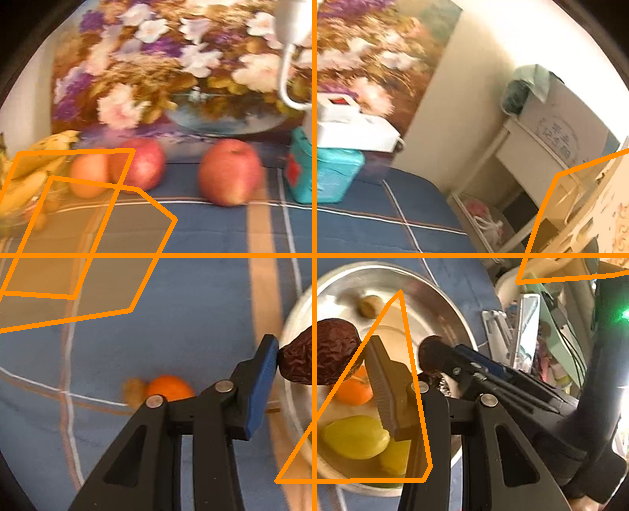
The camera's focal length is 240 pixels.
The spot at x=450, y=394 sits 22.4 centimetres from the camera.
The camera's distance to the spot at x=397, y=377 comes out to 7.7 centimetres.
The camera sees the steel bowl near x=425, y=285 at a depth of 26.1 centimetres.
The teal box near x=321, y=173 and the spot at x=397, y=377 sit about 24.8 centimetres from each other.
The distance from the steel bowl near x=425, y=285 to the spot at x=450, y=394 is 13.2 centimetres.
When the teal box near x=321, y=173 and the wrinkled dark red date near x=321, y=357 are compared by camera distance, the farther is the teal box.
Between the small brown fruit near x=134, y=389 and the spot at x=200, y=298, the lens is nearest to the small brown fruit near x=134, y=389.
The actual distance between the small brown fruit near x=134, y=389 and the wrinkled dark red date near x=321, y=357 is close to 14.7 centimetres.
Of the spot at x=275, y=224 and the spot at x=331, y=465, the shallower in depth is the spot at x=331, y=465.
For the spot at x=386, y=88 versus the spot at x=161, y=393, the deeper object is the spot at x=386, y=88.
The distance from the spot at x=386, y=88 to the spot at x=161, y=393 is 43.2 centimetres.
